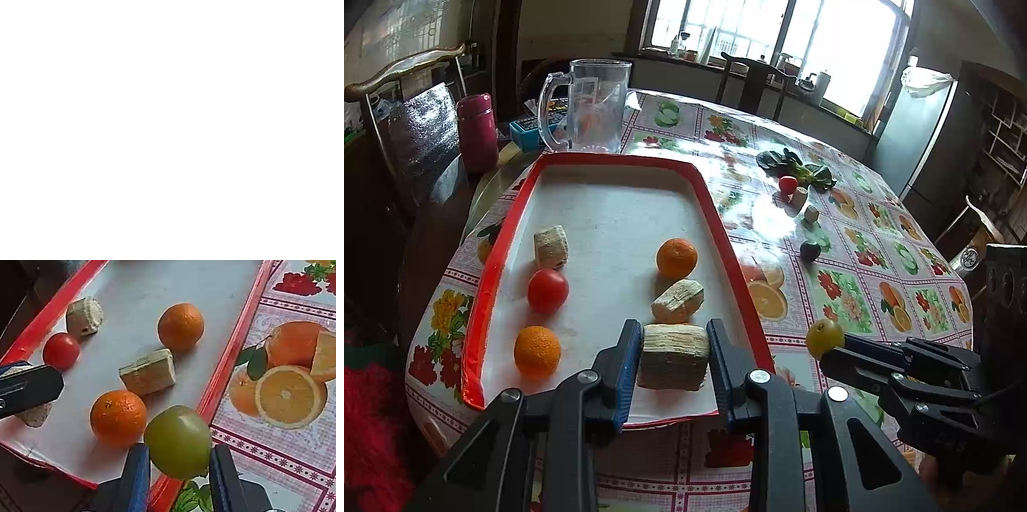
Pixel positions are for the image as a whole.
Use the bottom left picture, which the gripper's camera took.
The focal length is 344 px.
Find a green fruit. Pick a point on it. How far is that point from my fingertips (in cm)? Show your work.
Where the fingertips would meet: at (179, 459), depth ≈ 12.9 cm
Green fruit: at (178, 442), depth ≈ 11.9 cm
Ahead = object depth − fingertip depth = 11.9 − 12.9 = -1.0 cm
Right of the fingertips ≈ 0.0 cm
Down from the fingertips ≈ -0.9 cm
Total distance = √(ahead² + right² + down²) = √((-1.0)² + 0.0² + (-0.9)²) = 1.3 cm
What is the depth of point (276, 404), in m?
0.203
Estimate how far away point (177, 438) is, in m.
0.119
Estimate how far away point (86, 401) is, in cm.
25.9
